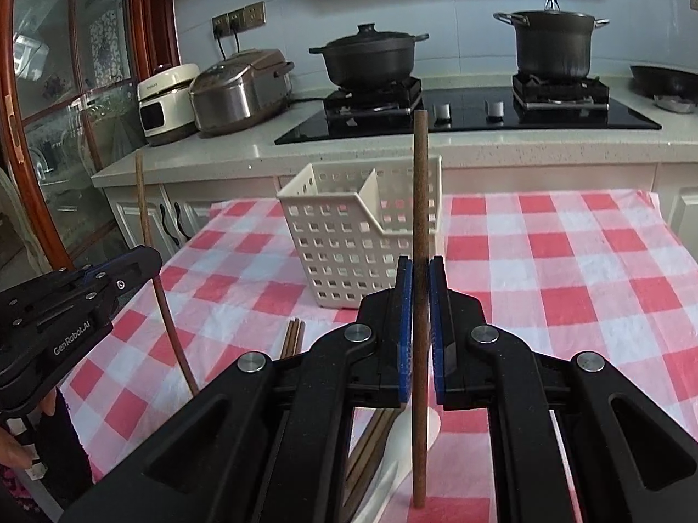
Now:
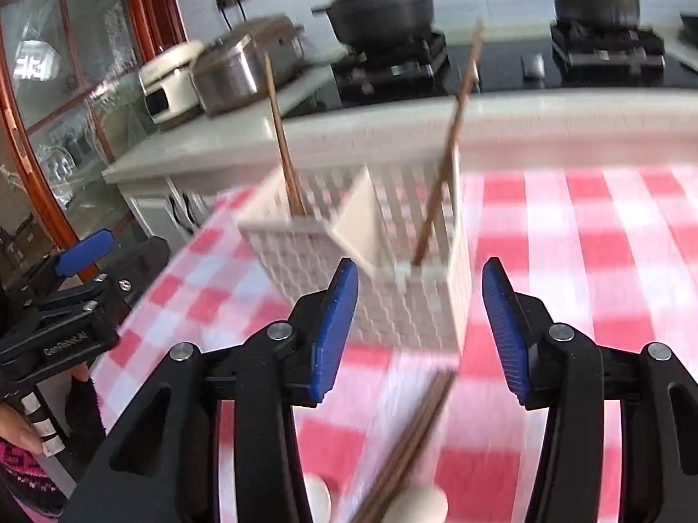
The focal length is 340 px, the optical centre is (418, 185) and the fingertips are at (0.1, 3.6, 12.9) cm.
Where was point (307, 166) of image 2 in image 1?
[326, 167]
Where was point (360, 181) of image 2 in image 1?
[370, 180]
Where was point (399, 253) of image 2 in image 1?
[390, 247]
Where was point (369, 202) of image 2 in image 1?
[375, 196]
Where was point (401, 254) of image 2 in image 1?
[392, 248]
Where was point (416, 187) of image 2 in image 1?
[396, 200]
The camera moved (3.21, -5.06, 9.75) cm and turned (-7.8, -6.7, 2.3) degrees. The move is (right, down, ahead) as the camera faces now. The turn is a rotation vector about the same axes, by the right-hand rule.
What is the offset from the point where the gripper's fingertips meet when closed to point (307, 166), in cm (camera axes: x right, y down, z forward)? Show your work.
Same point in image 1: (326, 167)
Lens distortion: small
Corrected for the turn = (326, 167) rotated by (7.8, 6.7, -2.3) degrees = (365, 124)
Shift in x = 365 - 307 = 58 px
Pixels from centre = 365 - 418 = -53 px
Depth = (focal length × move right - pixels from centre × move ahead) / shift = (340 × 3.21 - (-53) × 9.75) / 58 = (1091.4 - (-516.75)) / 58 = 1608.15 / 58 = 27.7 cm
Right of the camera ≈ -9.5 cm
Down from the camera ≈ -1.6 cm
From the fingertips = (right, down, depth) - fingertips = (-9.5, -1.6, 27.7) - (0.1, 3.6, 12.9) = (-9.6, -5.2, 14.8) cm
Between the fingers? no
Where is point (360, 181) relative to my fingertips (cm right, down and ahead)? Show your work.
Same point in image 1: (370, 180)
Lens distortion: small
Corrected for the turn = (370, 180) rotated by (7.8, 6.7, -2.3) degrees = (409, 135)
Shift in x = 409 - 360 = 49 px
Pixels from centre = 409 - 418 = -9 px
Depth = (focal length × move right - pixels from centre × move ahead) / shift = (340 × 3.21 - (-9) × 9.75) / 49 = (1091.4 - (-87.75)) / 49 = 1179.15 / 49 = 24.1 cm
Right of the camera = (x - centre x) × depth / focal length = (360 - 418) × 24.1 / 340 = -4.1 cm
Down from the camera = (y - centre y) × depth / focal length = (181 - 185) × 24.1 / 340 = -0.3 cm
From the fingertips = (right, down, depth) - fingertips = (-4.1, -0.3, 24.1) - (0.1, 3.6, 12.9) = (-4.2, -3.9, 11.2) cm
Between the fingers? no
